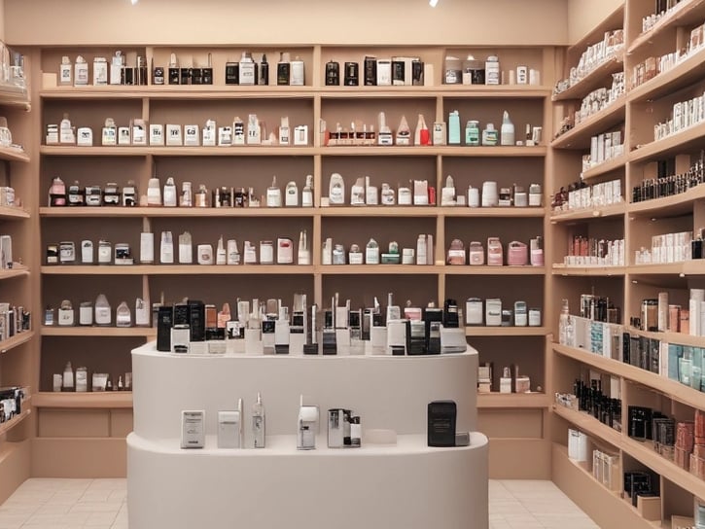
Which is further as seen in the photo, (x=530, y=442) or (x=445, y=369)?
(x=530, y=442)

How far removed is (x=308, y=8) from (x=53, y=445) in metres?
4.68

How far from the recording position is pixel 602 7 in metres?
6.85

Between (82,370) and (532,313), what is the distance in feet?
13.9

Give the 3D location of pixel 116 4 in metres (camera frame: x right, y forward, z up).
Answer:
(-2.17, 7.69, 2.40)

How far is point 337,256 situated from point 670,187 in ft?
10.7

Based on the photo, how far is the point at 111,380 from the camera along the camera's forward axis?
804cm

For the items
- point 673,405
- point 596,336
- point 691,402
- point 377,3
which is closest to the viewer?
point 691,402

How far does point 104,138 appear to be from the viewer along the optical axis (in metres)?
7.74

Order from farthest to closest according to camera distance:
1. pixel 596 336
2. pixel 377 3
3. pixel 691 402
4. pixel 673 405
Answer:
pixel 377 3 → pixel 596 336 → pixel 673 405 → pixel 691 402

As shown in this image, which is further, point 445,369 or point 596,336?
point 596,336

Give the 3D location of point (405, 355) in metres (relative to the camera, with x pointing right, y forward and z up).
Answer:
(0.32, 5.28, -0.56)

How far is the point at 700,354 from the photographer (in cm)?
473

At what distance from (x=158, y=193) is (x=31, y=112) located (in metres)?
1.38

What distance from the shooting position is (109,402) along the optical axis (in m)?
7.69

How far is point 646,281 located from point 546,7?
3.11 metres

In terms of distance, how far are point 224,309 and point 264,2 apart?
2.84m

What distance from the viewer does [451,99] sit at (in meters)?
8.24

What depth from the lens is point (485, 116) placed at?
8282 millimetres

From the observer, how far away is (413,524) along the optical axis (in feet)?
16.1

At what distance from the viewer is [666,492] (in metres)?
5.65

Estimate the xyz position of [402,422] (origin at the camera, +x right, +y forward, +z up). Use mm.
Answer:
(300, 5192, -962)
